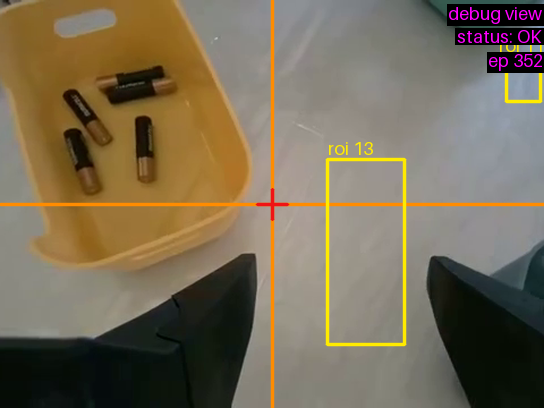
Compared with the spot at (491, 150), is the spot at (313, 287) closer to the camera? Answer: yep
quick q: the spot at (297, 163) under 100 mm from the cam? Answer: nope
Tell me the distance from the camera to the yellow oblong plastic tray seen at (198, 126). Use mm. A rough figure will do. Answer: 247 mm
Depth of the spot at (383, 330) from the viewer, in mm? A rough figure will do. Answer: 211 mm
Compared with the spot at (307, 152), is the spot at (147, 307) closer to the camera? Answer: yep
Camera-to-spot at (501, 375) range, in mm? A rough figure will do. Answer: 66 mm
